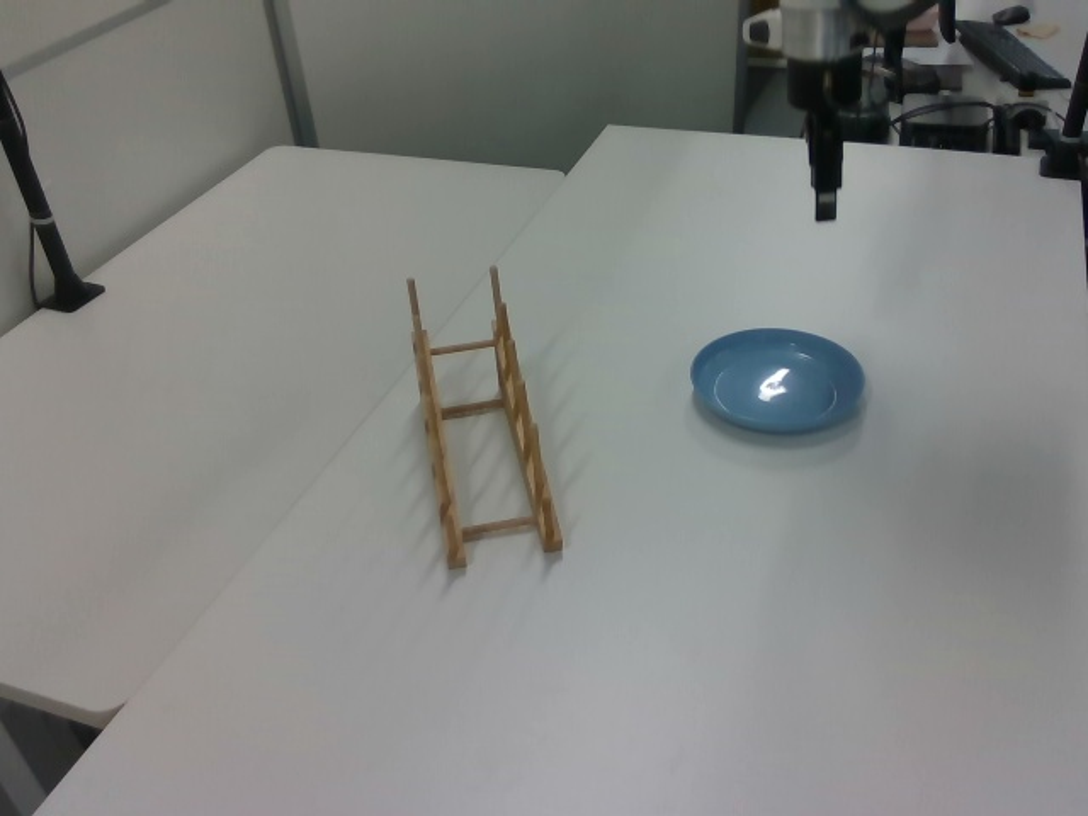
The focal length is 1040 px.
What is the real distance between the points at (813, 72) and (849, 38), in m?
0.05
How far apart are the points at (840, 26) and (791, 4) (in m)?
0.05
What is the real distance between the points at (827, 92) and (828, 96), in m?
0.004
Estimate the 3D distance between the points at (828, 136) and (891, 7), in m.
0.17
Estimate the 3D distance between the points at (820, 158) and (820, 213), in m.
0.07
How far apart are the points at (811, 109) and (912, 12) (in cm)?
18.1
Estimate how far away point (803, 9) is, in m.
1.00
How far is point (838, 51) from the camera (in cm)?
101.5
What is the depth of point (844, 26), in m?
1.00
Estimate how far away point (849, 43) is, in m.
1.01
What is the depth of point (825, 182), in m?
1.06
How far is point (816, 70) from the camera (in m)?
1.04
